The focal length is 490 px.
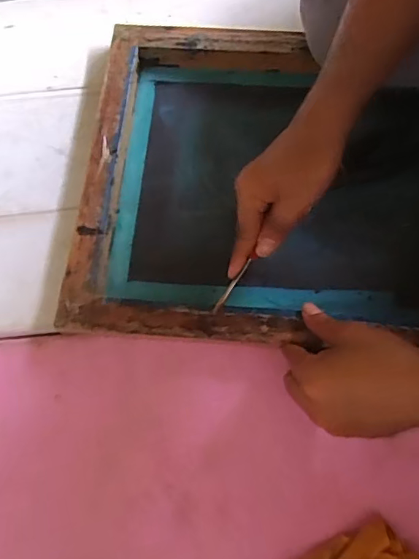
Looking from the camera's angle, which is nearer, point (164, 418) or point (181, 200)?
point (164, 418)

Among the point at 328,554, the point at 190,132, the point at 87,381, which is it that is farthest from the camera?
the point at 190,132

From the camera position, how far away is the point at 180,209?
52.1 centimetres

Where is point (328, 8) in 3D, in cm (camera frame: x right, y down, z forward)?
(11.4, -25.8, 44.5)

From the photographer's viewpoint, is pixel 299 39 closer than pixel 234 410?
No

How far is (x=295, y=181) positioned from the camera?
0.416 m

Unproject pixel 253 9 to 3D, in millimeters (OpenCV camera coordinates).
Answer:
(54, -337, 585)

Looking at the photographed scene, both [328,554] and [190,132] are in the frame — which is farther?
[190,132]

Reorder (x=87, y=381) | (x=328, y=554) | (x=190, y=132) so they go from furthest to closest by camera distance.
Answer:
(x=190, y=132) → (x=87, y=381) → (x=328, y=554)

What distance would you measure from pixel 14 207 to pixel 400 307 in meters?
0.416

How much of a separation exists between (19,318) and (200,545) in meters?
0.269

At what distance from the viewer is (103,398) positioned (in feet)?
1.583

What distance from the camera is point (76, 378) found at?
488 millimetres

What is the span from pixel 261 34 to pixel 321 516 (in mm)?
491

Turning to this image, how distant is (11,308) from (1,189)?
137mm

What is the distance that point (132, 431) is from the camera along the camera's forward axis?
0.474 metres

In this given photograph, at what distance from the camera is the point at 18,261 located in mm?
515

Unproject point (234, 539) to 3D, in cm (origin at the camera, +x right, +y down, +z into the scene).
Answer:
(2.2, 22.0, 43.9)

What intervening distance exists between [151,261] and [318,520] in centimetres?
28.2

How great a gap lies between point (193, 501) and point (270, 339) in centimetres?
15.7

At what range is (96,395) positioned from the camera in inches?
19.03

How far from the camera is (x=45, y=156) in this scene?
551 millimetres

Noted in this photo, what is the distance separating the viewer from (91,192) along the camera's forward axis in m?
0.498
